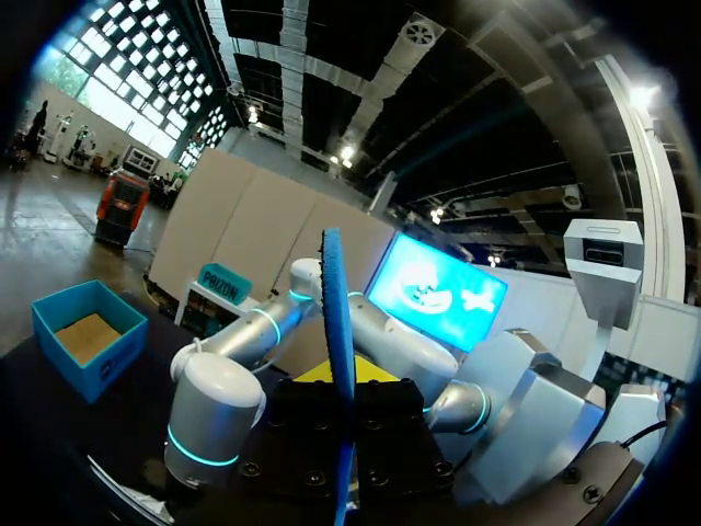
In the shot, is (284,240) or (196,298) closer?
(196,298)

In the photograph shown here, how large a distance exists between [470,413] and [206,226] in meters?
2.58

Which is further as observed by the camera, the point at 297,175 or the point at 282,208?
the point at 297,175

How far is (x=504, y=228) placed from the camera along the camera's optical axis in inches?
240.91

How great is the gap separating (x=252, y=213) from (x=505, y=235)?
23.652 ft

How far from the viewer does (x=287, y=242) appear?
2.16m

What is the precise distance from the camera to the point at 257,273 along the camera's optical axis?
2146 millimetres

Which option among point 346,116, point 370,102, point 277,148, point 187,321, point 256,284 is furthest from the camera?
point 277,148

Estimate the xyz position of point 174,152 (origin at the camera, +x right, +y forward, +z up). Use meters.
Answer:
(-5.604, 5.182, 3.723)

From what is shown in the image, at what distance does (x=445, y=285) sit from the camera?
5.771 ft

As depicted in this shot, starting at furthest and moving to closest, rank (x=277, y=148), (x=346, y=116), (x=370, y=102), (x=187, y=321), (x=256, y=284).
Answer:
(x=277, y=148) → (x=346, y=116) → (x=370, y=102) → (x=256, y=284) → (x=187, y=321)

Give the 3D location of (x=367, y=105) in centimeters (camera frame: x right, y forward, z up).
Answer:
(42.0, 425.6, 364.7)

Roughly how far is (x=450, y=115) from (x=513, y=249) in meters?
5.14

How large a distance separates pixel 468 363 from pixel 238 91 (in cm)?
867.0

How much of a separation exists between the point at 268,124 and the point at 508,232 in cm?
902.2

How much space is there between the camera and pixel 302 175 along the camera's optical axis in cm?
740.0

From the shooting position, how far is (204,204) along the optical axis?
6.840ft

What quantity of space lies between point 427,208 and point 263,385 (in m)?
7.70

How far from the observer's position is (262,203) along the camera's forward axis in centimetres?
214.2

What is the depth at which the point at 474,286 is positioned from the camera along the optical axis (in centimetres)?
167.0

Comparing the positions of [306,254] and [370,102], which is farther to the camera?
[370,102]

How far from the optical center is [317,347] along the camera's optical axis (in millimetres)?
2184

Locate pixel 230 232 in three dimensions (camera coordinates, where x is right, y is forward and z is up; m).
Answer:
(-1.203, 2.124, 0.363)
